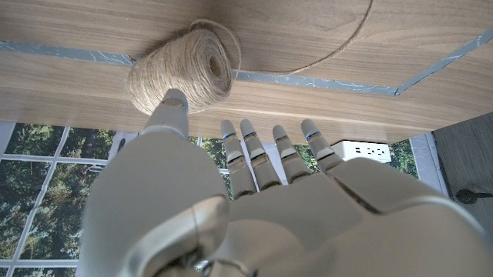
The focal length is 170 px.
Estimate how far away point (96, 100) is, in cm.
31.6
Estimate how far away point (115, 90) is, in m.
0.286
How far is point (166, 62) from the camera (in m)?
0.162
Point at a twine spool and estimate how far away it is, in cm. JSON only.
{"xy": [187, 66], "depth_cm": 15.5}
